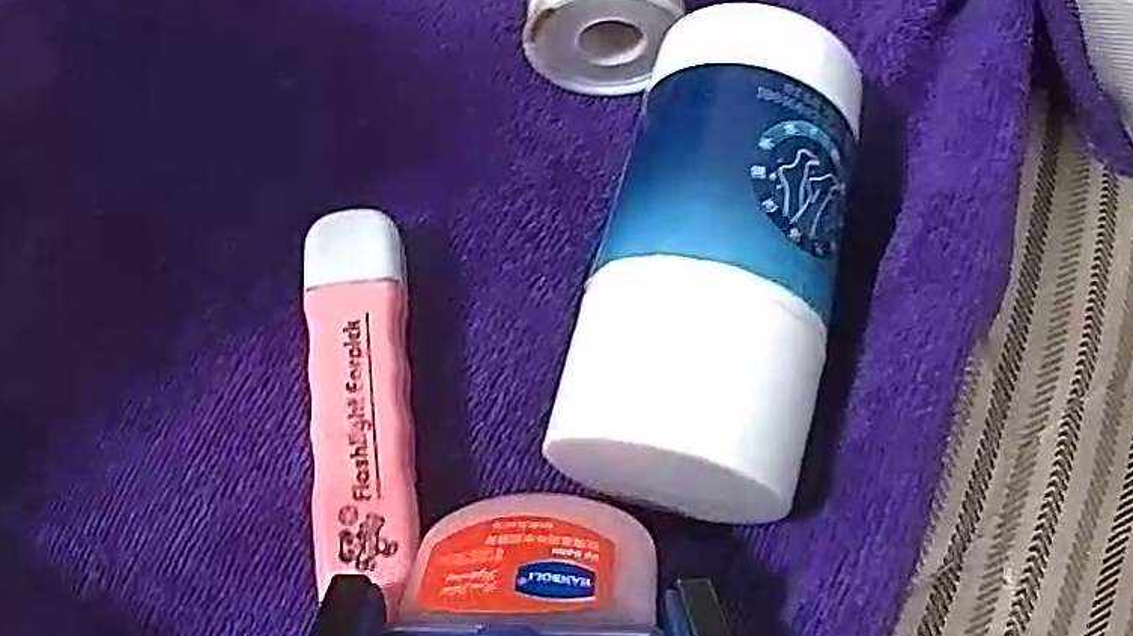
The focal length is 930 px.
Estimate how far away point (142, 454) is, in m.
0.148
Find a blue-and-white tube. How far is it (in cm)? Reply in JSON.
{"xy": [707, 266], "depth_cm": 11.8}
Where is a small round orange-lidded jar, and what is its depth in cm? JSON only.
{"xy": [527, 582], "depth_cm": 10.9}
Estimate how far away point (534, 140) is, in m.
0.165
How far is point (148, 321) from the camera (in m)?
0.156
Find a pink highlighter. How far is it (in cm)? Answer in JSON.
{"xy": [364, 402], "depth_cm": 13.7}
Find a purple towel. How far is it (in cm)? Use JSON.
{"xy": [279, 71], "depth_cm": 17.3}
